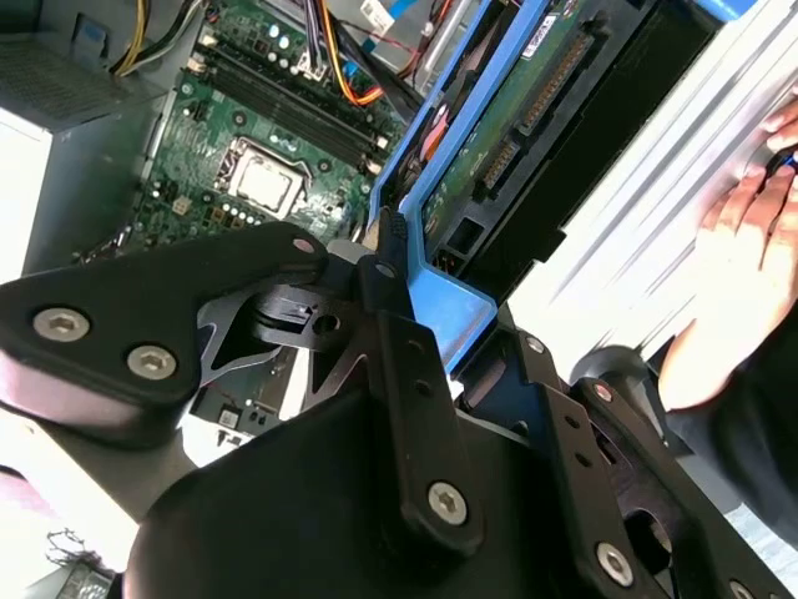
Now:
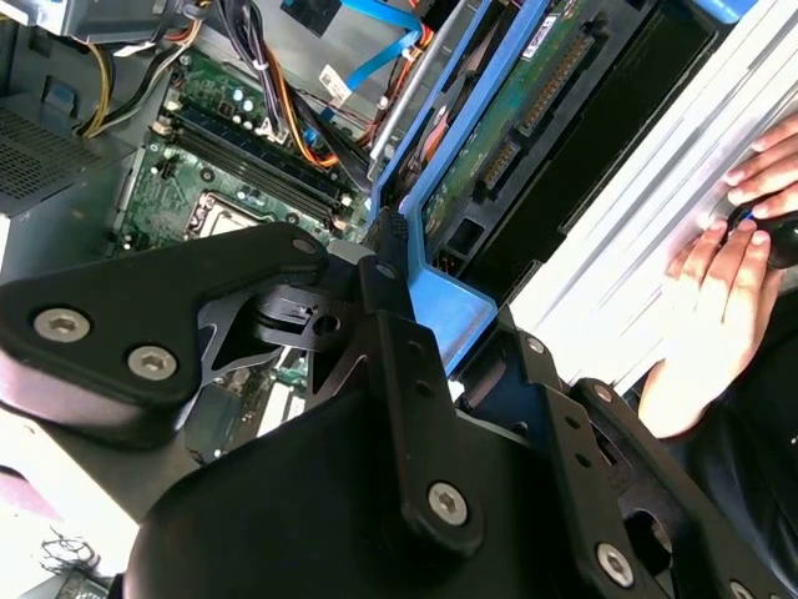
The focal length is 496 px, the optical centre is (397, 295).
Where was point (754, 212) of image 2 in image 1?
[795, 158]
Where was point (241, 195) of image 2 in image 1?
[274, 138]
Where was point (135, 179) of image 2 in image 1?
[165, 124]
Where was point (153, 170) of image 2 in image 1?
[185, 112]
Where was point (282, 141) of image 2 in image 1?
[319, 78]
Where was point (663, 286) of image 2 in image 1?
[697, 239]
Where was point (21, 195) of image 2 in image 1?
[61, 116]
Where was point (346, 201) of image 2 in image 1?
[381, 143]
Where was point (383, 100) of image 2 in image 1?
[428, 26]
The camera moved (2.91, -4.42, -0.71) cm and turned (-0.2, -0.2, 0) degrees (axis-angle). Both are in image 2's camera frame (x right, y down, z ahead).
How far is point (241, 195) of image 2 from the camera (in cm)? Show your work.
Match in image 1: (274, 138)
Lens distortion: small
Corrected for the turn = (274, 138) rotated by (0.2, 0.2, 0) degrees = (276, 136)
Shift in y = 136 - 195 = -59 px
Pixels from centre = 136 - 295 = -159 px
Depth = (focal length * move down - pixels from centre * move ahead) / shift = (496 * (-4.42) - (-159) * (-0.71)) / (-59) = (-2192.32 - 112.89) / (-59) = -2305.21 / (-59) = 39.1 cm
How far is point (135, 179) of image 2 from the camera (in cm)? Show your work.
Match in image 1: (165, 124)
Lens distortion: small
Corrected for the turn = (165, 124) rotated by (0.2, 0.2, 0) degrees = (167, 122)
Shift in y = 122 - 179 = -57 px
Pixels from centre = 122 - 295 = -173 px
Depth = (focal length * move down - pixels from centre * move ahead) / shift = (496 * (-4.42) - (-173) * (-0.71)) / (-57) = (-2192.32 - 122.83) / (-57) = -2315.15 / (-57) = 40.6 cm
